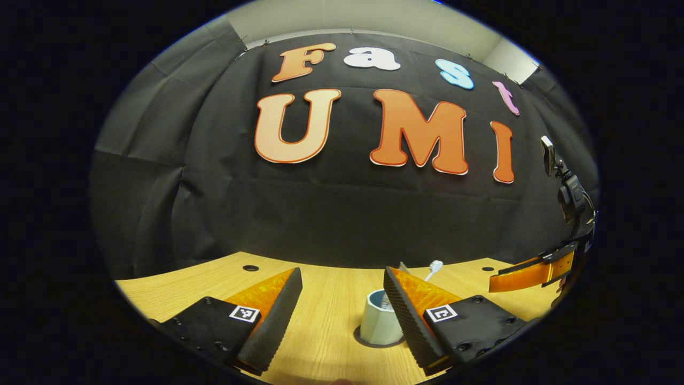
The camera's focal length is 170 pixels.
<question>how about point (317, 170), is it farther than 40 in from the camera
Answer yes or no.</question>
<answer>No</answer>
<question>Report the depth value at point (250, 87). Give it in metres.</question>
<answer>0.533 m</answer>
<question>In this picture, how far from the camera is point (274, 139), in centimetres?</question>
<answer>52.6 cm</answer>
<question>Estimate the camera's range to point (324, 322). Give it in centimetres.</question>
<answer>28.8 cm</answer>
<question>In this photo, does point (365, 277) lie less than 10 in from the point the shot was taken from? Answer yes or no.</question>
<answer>No</answer>
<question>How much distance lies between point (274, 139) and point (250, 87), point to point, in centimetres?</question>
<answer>37.5 cm</answer>
